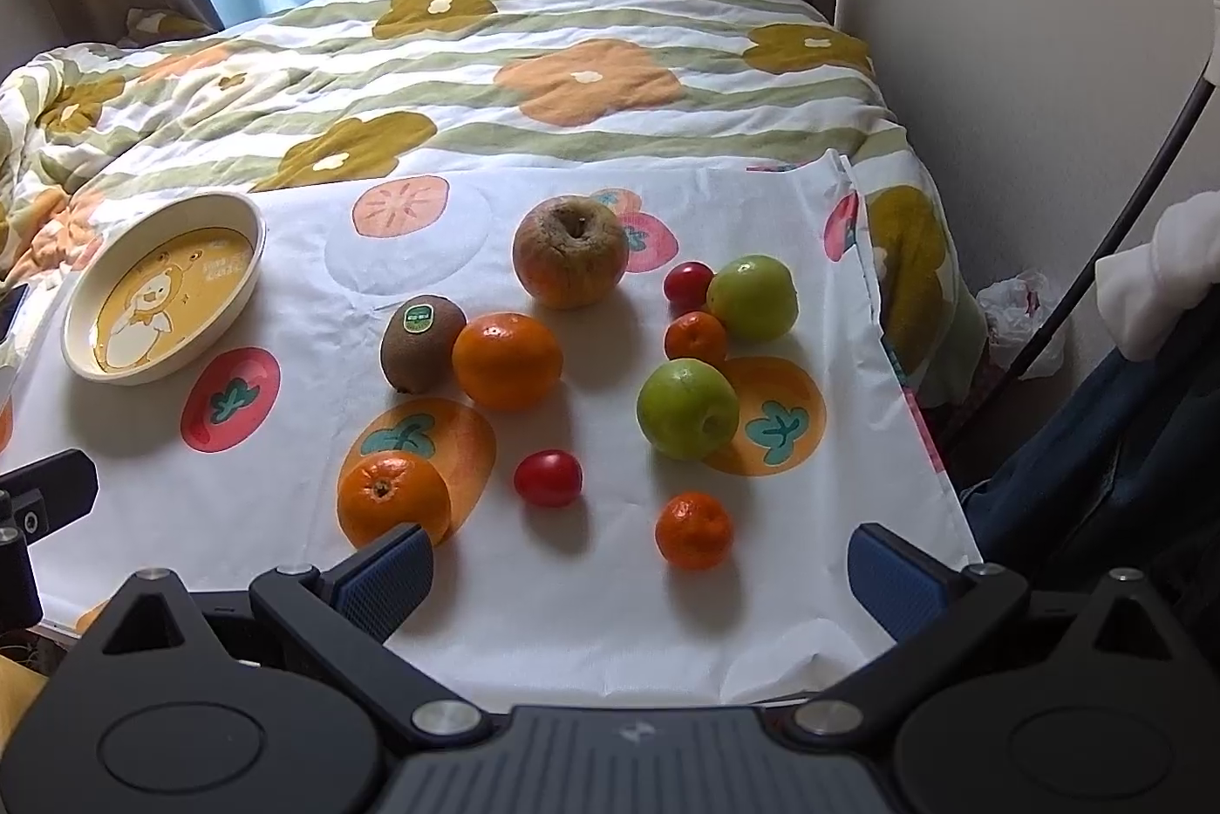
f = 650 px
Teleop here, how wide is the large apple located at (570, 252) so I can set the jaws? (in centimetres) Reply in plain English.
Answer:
The real width of the large apple located at (570, 252) is roughly 7.2 centimetres.
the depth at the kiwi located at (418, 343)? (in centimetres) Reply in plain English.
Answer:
The range from the camera to the kiwi located at (418, 343) is 35.8 centimetres.
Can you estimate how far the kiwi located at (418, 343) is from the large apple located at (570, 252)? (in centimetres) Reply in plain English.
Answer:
A straight line from the large apple located at (570, 252) to the kiwi located at (418, 343) would be 10.3 centimetres long.
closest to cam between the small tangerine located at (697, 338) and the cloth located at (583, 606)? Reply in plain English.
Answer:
Of the small tangerine located at (697, 338) and the cloth located at (583, 606), the shallower in depth is the cloth.
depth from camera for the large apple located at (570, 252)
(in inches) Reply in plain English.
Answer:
In this image, the depth of the large apple located at (570, 252) is roughly 14.7 inches.
